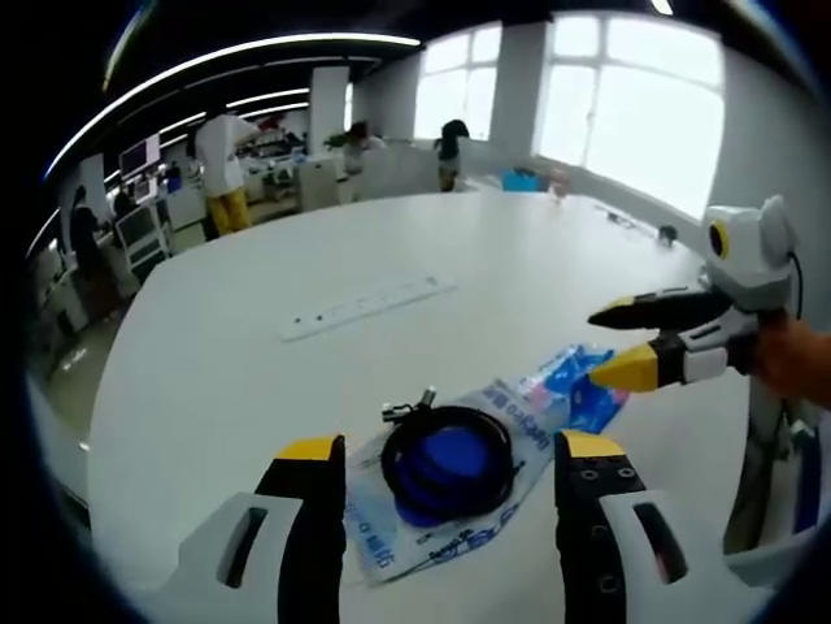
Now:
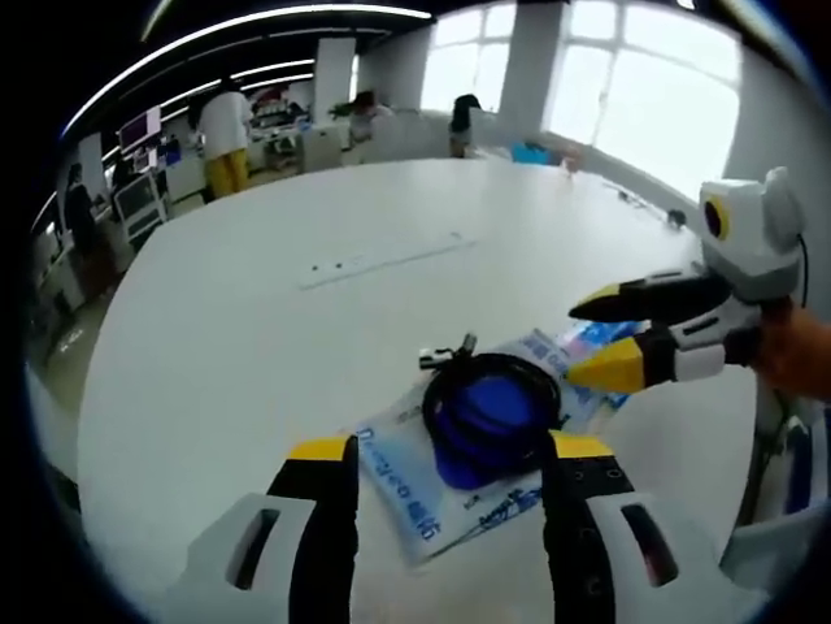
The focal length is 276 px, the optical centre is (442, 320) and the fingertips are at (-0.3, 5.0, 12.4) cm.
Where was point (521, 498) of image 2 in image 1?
[470, 538]
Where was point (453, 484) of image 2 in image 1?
[411, 522]
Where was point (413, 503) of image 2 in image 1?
[372, 537]
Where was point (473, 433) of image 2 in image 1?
[428, 480]
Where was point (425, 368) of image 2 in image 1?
[387, 421]
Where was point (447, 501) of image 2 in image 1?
[402, 537]
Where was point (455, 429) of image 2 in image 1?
[411, 476]
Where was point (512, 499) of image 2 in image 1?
[461, 539]
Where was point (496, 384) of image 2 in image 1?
[456, 433]
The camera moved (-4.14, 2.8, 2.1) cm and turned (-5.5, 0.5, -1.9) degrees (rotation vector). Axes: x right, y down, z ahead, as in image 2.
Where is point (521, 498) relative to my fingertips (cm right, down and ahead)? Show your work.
Match in image 1: (470, 538)
Lens distortion: too large to triangulate
Depth ≈ 16.5 cm
Right of the camera ≈ 5.7 cm
Down from the camera ≈ 12.9 cm
Offset = (right, down, depth) - fingertips = (5.7, 12.9, 16.5) - (-0.3, 5.0, 12.4) = (6.0, 7.9, 4.1) cm
Would the fingertips close on that exact spot? no
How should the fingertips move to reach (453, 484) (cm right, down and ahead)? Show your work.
Match in image 1: (411, 522)
Lens distortion: too large to triangulate
Depth ≈ 17.0 cm
Right of the camera ≈ 0.8 cm
Down from the camera ≈ 11.5 cm
Offset = (right, down, depth) - fingertips = (0.8, 11.5, 17.0) - (-0.3, 5.0, 12.4) = (1.1, 6.5, 4.6) cm
Would the fingertips close on that exact spot? no
